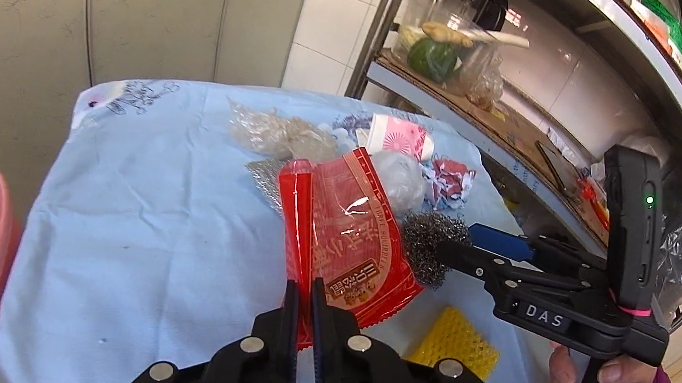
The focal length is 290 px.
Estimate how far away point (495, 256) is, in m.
0.151
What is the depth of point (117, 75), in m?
0.535
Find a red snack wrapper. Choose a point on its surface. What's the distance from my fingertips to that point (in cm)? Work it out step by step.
Where the fingertips would meet: pixel (305, 291), depth ≈ 13.1 cm
Red snack wrapper: pixel (343, 236), depth ≈ 14.6 cm
Forward = object depth - fingertip depth = 14.6 - 13.1 = 1.5 cm
Right of the fingertips ≈ 1.9 cm
Down from the fingertips ≈ -2.4 cm
Straight-line distance = √(forward² + right² + down²) = √(1.5² + 1.9² + (-2.4)²) = 3.4 cm
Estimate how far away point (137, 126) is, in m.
0.252
